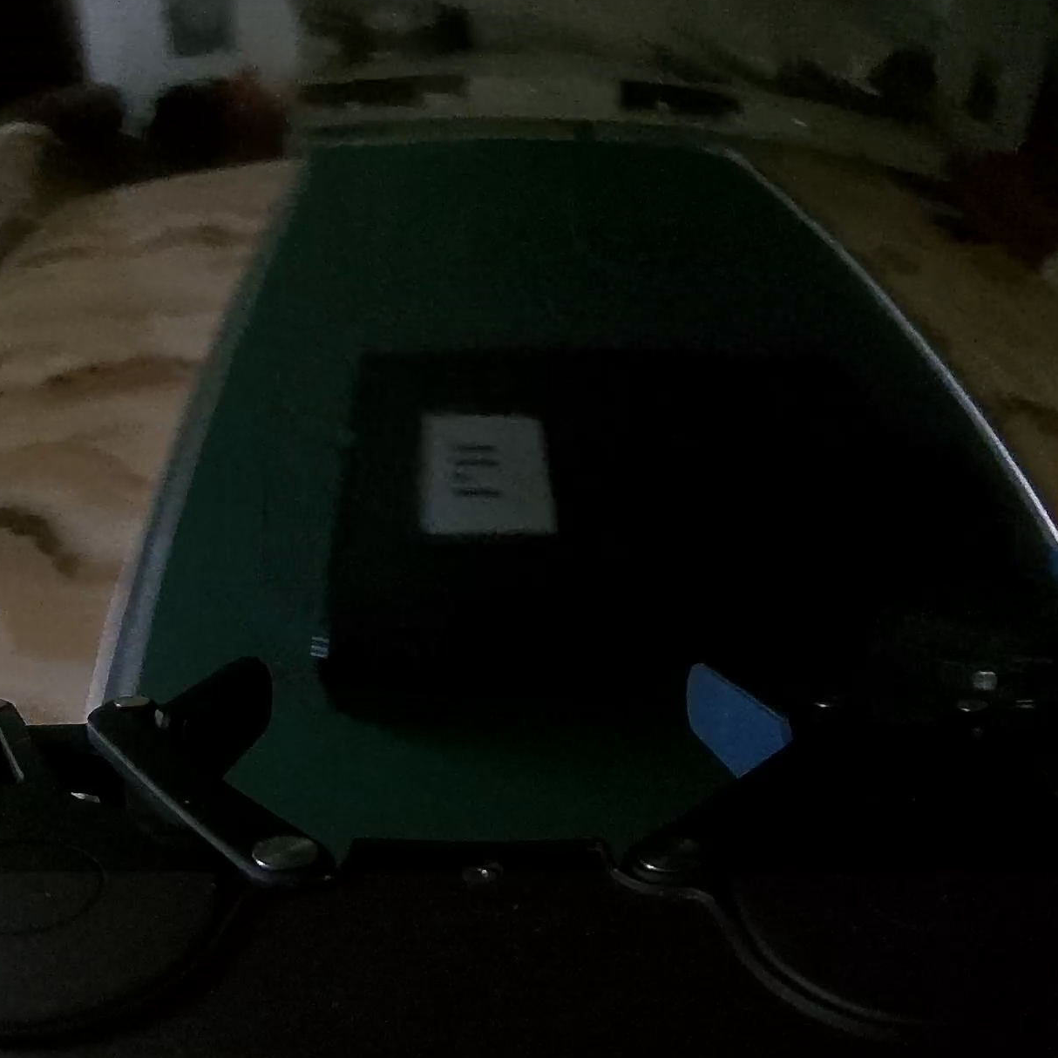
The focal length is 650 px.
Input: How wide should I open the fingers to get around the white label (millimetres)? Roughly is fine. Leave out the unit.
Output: 49
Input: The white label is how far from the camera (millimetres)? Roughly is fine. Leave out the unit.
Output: 260
